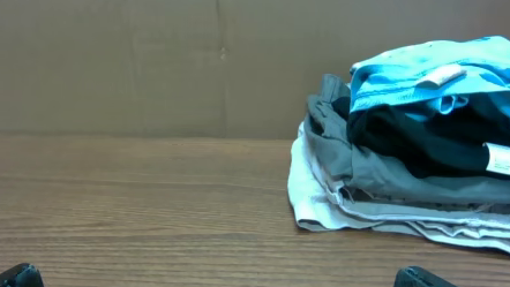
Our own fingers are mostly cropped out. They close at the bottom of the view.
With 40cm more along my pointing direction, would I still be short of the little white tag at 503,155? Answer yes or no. No
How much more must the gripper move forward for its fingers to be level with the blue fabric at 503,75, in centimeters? Roughly 29.1cm
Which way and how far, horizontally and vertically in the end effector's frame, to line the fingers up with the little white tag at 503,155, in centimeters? Right by 28.0cm and down by 8.6cm
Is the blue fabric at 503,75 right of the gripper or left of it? Right
